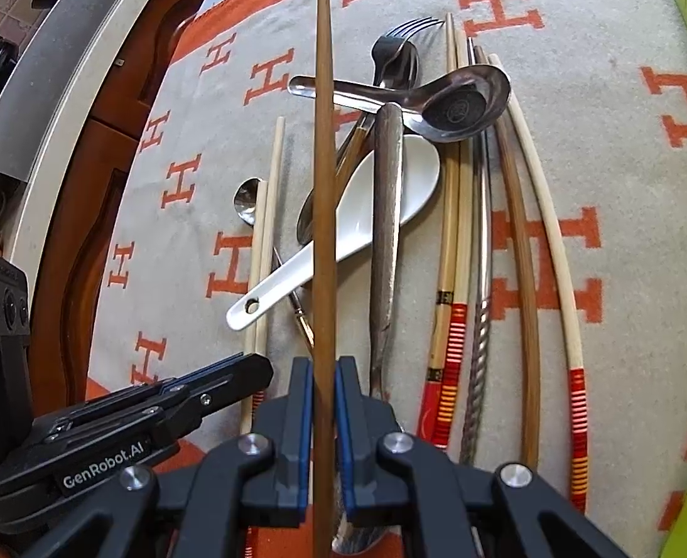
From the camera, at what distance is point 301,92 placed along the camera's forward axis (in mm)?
199

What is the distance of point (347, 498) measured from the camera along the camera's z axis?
7.0cm

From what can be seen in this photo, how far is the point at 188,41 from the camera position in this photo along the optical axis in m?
0.382

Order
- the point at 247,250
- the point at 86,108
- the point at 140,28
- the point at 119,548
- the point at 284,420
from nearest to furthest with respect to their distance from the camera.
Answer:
the point at 119,548, the point at 284,420, the point at 247,250, the point at 86,108, the point at 140,28

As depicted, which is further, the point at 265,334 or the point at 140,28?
the point at 140,28

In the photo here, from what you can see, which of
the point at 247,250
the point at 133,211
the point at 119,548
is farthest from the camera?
the point at 133,211

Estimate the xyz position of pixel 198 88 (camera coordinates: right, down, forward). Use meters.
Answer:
(-0.141, -0.187, 0.325)

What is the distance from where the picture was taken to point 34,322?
350 mm

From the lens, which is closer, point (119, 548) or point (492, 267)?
point (119, 548)

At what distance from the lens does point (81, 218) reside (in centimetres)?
40.1

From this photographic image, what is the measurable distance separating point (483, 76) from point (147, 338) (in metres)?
0.282

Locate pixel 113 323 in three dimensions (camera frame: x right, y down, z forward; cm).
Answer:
(-21.4, 4.3, 31.2)

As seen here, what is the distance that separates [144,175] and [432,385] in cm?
34.2

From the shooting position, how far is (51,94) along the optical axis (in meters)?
0.365

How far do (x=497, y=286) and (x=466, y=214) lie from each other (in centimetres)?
3.2

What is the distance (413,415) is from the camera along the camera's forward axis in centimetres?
15.1

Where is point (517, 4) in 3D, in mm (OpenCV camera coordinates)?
(102, -154, 160)

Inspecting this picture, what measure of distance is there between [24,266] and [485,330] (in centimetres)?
45.5

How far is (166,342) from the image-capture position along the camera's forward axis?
0.837 feet

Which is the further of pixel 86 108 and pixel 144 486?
pixel 86 108

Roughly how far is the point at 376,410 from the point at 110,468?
0.296 feet

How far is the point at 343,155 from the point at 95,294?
1.346 feet

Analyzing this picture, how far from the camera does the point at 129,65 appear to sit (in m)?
0.423
